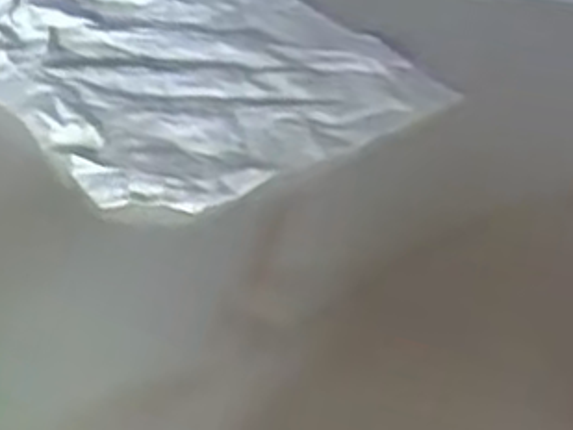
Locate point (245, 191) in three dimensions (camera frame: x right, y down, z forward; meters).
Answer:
(-0.015, -0.009, 0.500)

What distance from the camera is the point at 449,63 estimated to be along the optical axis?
57.0 cm

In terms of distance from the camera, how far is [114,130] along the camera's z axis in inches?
20.58

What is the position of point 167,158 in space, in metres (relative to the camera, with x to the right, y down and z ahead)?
(-0.045, -0.022, 0.514)

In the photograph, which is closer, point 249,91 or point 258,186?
point 258,186

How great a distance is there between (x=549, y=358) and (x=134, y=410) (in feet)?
0.450

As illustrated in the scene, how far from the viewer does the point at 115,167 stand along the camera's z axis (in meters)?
0.502

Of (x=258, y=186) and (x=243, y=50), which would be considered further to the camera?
(x=243, y=50)

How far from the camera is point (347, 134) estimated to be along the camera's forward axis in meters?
0.536

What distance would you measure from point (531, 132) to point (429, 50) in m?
0.058

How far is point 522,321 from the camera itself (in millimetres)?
474

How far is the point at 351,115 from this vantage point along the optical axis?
545mm

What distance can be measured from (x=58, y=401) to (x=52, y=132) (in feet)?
0.465

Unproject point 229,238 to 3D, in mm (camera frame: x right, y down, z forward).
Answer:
(-21, 8, 480)

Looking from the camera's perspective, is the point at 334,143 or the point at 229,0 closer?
the point at 334,143

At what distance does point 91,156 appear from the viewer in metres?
0.511

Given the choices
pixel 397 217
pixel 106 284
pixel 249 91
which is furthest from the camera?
pixel 249 91

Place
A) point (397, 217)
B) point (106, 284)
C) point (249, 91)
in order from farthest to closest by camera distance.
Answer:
point (249, 91) → point (397, 217) → point (106, 284)

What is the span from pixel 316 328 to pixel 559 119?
15.9cm

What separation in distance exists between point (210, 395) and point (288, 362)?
1.19 inches

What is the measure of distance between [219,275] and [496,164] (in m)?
0.128

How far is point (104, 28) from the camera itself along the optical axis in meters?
0.581

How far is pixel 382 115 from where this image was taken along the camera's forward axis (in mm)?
548
